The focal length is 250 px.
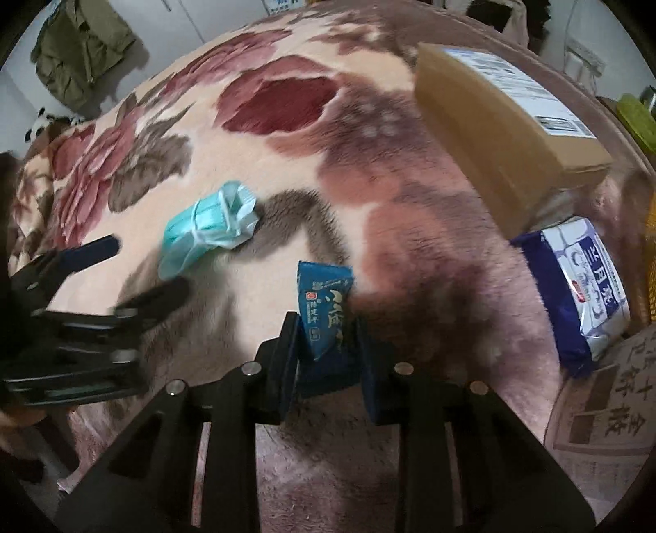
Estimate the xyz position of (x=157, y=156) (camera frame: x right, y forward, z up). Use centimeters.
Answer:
(-24.5, 28.7, 15.4)

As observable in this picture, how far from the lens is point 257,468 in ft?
0.400

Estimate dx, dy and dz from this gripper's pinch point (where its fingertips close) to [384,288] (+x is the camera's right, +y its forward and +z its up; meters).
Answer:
(0.033, 0.011, 0.021)

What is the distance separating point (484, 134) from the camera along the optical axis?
0.130 metres

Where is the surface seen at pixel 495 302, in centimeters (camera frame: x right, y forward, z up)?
(9.8, 11.9, -2.4)

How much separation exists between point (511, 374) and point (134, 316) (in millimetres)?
198

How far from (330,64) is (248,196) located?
23.4 centimetres

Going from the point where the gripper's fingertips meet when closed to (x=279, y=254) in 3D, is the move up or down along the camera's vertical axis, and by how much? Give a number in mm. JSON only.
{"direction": "up", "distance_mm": 41}

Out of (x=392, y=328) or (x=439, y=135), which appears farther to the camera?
(x=439, y=135)

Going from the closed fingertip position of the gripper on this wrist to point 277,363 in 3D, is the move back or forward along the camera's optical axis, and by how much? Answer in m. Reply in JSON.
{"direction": "back", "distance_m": 0.047}

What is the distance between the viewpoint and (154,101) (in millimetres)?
470

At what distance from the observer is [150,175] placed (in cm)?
27.2

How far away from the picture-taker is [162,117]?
0.359 meters

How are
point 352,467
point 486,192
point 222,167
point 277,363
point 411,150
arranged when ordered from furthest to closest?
1. point 222,167
2. point 411,150
3. point 486,192
4. point 352,467
5. point 277,363

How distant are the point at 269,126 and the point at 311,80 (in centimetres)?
9.5

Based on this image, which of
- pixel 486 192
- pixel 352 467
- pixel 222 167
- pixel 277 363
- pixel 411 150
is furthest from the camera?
pixel 222 167

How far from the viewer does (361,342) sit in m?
0.095

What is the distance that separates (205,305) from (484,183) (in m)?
0.225

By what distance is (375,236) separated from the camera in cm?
15.5

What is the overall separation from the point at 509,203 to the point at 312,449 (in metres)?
0.197

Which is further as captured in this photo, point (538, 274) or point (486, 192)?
point (486, 192)

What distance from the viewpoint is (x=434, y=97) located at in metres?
0.171

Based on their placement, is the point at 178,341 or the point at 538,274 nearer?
the point at 538,274

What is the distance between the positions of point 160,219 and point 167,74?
804 millimetres

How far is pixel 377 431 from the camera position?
0.113 m

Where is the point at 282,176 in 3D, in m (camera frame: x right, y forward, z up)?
(-0.033, 0.193, 0.069)

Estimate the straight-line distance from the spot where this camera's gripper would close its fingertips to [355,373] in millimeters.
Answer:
31
